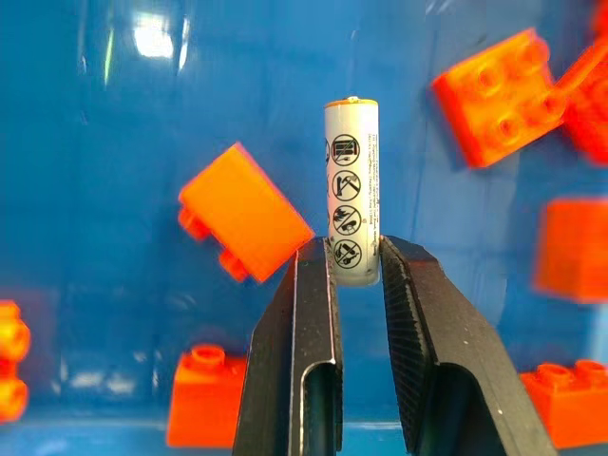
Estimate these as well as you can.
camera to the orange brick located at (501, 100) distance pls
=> 0.128 m.
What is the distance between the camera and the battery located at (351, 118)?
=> 0.094 m.
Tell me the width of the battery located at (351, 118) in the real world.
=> 0.013 m.
